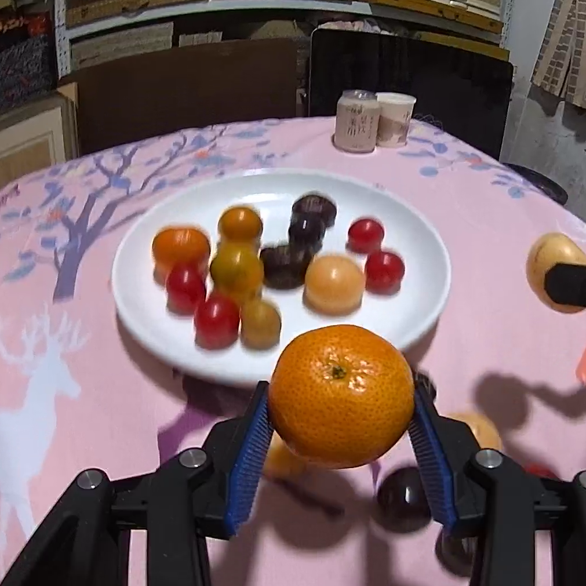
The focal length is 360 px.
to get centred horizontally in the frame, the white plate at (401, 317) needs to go left.
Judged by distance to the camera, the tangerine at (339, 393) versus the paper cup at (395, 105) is closer.
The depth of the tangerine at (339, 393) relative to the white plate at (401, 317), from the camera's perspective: closer.
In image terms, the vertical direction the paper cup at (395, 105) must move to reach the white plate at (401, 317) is down.
